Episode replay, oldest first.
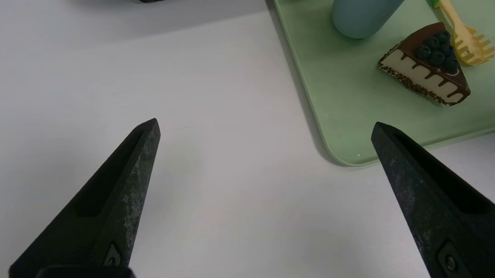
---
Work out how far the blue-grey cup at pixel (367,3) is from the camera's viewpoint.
30.0 centimeters.

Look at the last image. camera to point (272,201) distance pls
30.5 centimeters.

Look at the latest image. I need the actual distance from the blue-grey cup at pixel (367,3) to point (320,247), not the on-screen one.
25.9 centimeters.

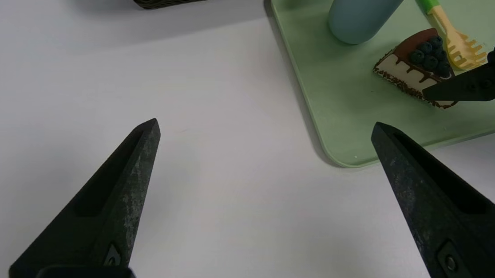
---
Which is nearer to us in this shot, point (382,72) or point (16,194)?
Point (16,194).

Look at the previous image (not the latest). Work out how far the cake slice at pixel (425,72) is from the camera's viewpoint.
31.5 centimeters.

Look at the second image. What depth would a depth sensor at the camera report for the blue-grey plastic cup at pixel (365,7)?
30.7 centimeters.

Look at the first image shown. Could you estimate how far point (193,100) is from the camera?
33.2 centimeters.

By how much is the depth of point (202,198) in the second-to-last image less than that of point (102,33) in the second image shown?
6.0 centimeters.

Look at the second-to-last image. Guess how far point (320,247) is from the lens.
29.5 centimeters.

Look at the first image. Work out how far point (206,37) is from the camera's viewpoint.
35.6 centimeters.

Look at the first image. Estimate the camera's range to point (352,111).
33.7 centimeters.

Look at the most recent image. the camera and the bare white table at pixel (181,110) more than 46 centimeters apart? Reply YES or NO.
NO.

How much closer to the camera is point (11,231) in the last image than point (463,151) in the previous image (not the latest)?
4.6 centimeters.

